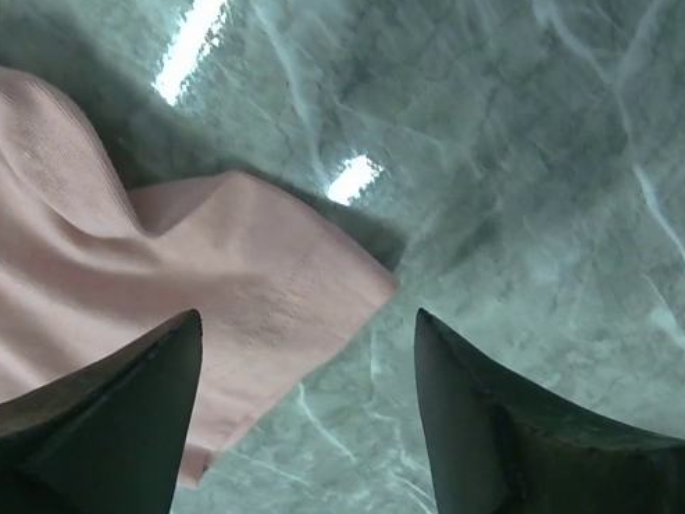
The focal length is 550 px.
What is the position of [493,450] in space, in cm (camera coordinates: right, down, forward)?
(2.1, 2.7, 7.6)

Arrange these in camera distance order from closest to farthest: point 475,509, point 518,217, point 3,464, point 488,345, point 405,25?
point 3,464 < point 475,509 < point 405,25 < point 518,217 < point 488,345

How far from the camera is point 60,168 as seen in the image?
0.13m

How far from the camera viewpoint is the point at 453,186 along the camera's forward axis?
5.52 inches

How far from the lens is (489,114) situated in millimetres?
127

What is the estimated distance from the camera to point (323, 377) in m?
0.20

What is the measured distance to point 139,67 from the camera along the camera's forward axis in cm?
13.0

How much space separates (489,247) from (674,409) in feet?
0.31

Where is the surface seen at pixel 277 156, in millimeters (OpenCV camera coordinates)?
(-17, -26, 141)

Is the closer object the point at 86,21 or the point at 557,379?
the point at 86,21

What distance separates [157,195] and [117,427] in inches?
3.08

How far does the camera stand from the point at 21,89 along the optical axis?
4.87 inches

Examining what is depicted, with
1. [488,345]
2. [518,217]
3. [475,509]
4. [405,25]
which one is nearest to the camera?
[475,509]

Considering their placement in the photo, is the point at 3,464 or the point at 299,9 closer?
the point at 3,464

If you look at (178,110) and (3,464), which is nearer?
(3,464)

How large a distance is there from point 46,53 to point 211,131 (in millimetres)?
44

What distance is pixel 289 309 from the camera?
0.17 meters

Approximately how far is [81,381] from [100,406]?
1.3 cm

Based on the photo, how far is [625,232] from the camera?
143mm

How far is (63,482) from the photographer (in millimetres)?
70

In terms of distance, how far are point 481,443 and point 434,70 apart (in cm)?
8.0

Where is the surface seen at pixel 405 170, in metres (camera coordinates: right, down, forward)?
(0.016, -0.022, 0.139)

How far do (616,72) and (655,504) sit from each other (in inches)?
3.90
